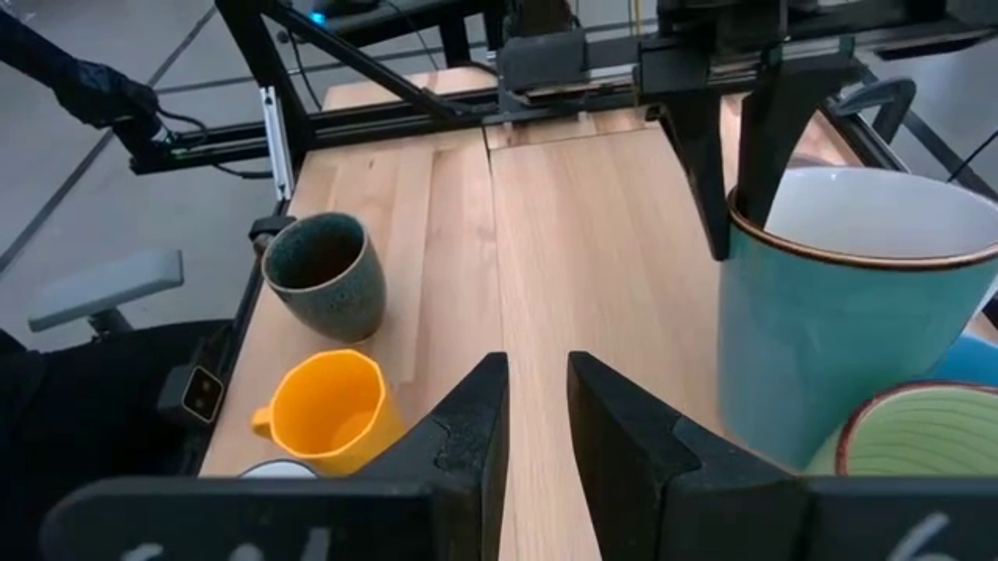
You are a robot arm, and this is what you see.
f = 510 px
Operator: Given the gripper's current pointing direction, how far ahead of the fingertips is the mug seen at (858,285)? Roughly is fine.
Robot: The forward offset of the mug seen at (858,285) from the gripper's fingertips along the approach axis is 7 centimeters.
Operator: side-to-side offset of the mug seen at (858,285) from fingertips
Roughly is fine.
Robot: Seen from the wrist camera, the mug seen at (858,285) is offset from the fingertips by 11 centimeters right.
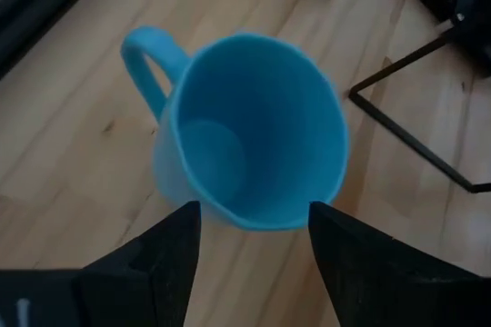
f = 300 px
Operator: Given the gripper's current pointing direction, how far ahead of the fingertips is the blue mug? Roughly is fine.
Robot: The forward offset of the blue mug from the gripper's fingertips along the approach axis is 9 centimeters.
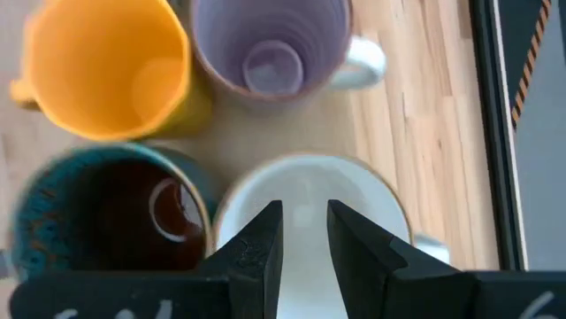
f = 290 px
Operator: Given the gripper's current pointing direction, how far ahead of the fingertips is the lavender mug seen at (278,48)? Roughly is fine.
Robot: The forward offset of the lavender mug seen at (278,48) from the gripper's fingertips along the approach axis is 18 centimeters.
